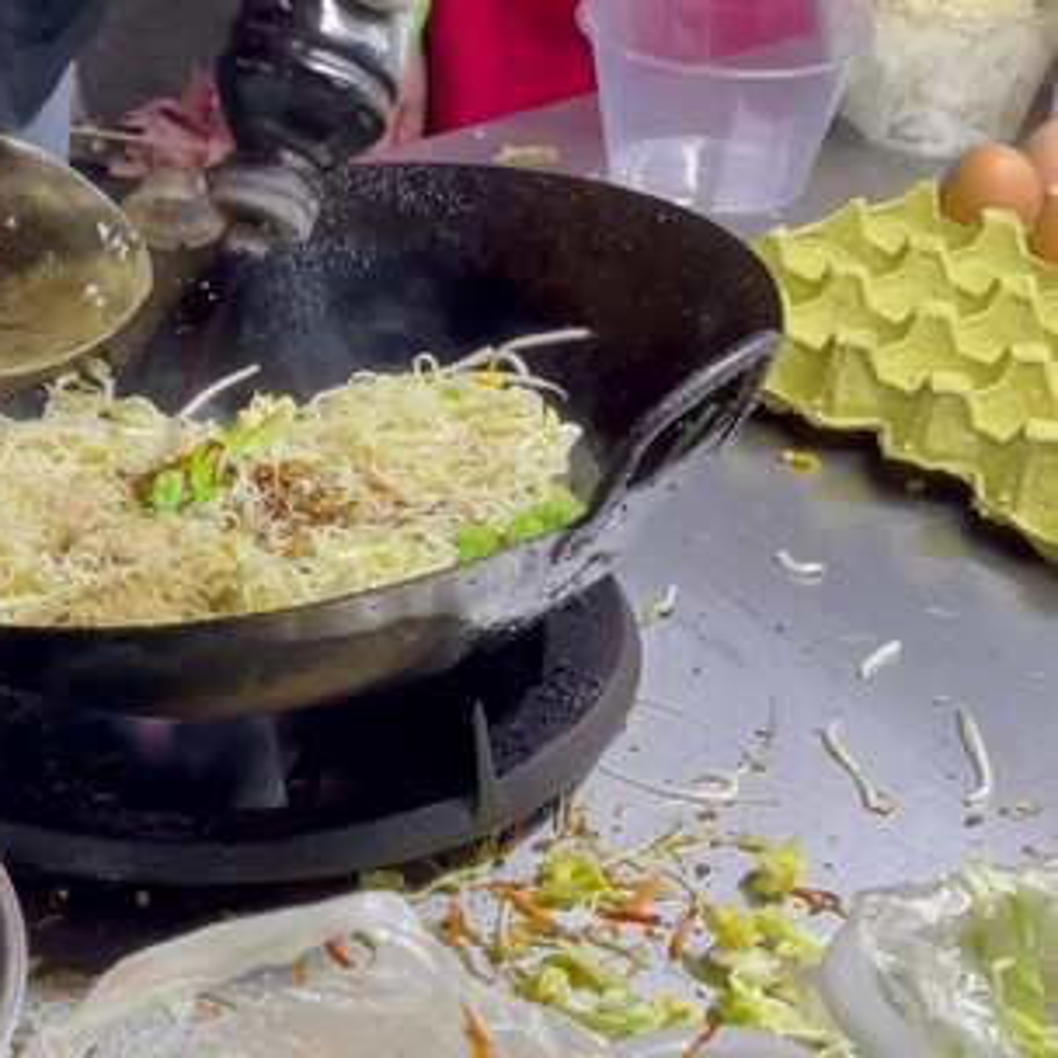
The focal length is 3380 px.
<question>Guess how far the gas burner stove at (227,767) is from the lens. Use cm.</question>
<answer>Estimated at 113.7 centimeters.</answer>
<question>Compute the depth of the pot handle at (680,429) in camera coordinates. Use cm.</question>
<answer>Looks like 117.7 centimeters.</answer>
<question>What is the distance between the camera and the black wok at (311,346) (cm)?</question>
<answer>It's about 139.7 centimeters away.</answer>
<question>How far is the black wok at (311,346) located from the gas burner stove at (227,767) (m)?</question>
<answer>Just about 0.306 meters.</answer>
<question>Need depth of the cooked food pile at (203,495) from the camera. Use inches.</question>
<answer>Approximately 50.1 inches.</answer>
